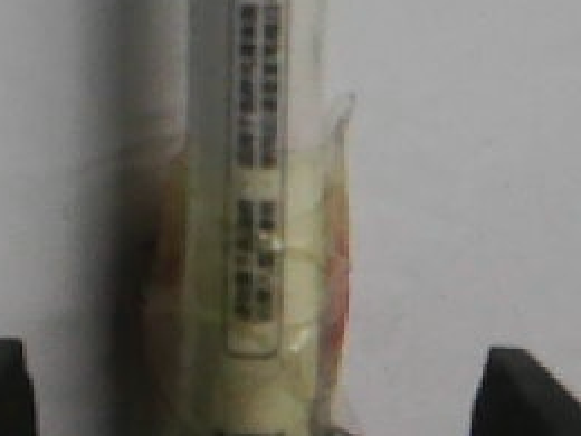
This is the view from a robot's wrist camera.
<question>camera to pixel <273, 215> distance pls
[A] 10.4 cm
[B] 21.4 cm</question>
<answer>A</answer>
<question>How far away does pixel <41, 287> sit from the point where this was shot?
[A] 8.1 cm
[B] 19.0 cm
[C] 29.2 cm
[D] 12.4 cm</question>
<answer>D</answer>
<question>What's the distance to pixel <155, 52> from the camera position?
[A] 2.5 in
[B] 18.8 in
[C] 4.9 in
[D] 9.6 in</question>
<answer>C</answer>
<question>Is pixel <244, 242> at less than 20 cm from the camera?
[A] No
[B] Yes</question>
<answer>B</answer>
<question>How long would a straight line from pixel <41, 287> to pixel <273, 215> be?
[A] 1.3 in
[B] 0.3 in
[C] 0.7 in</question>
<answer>A</answer>
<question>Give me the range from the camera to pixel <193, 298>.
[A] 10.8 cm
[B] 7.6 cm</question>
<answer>A</answer>
